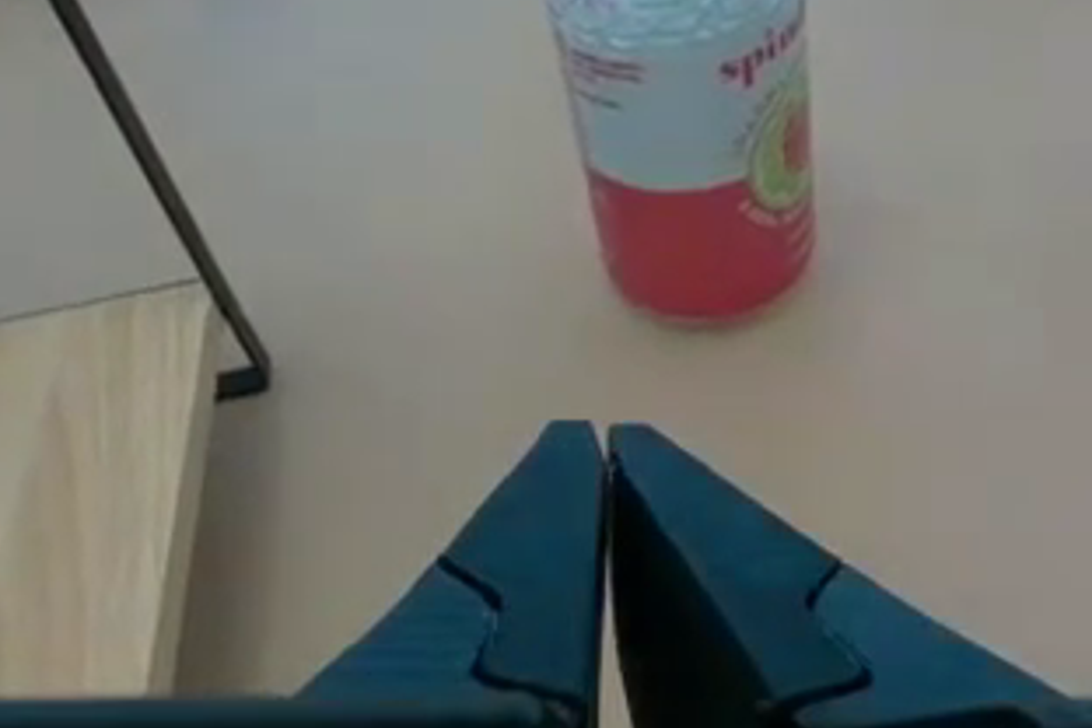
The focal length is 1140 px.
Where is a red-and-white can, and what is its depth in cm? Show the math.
Pixel: (687, 82)
Edges: (565, 93), (810, 82)
Apparent span = sqrt((810 - 565)^2 + (93 - 82)^2) = 245 px
Real span ≈ 6.4 cm
Distance from the camera = focal length * real span / apparent span = 1140 * 6.4 / 245 = 29.8 cm
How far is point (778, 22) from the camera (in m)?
0.278
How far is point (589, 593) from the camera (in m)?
0.071
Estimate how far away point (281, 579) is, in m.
0.307
